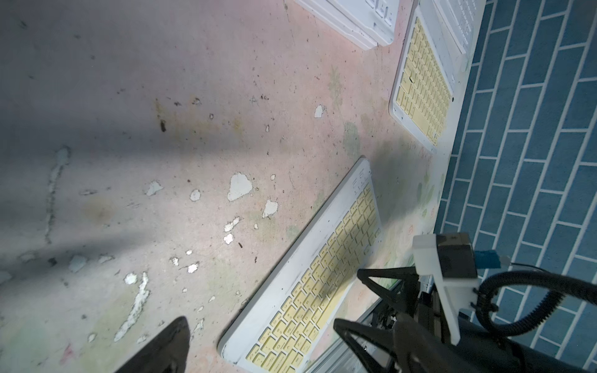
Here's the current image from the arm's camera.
> Would you say the point at 357,56 is behind the point at 123,329, depth-wise, from the camera's view?
Options: Yes | No
Yes
> Need depth of the point at 228,51 from the camera.
Options: 6.5 centimetres | 25.3 centimetres | 50.2 centimetres | 12.8 centimetres
12.8 centimetres
> Depth to the point at 534,95, please.
Options: 47.1 centimetres | 70.7 centimetres | 106.1 centimetres | 31.4 centimetres
47.1 centimetres
> How far back from the lens is the point at 207,259?
Options: 61.3 centimetres | 7.3 centimetres | 14.9 centimetres | 30.2 centimetres
14.9 centimetres
> Of the point at 449,228 and the point at 442,359, which lies nearer to the camera?
Options: the point at 442,359 | the point at 449,228
the point at 442,359
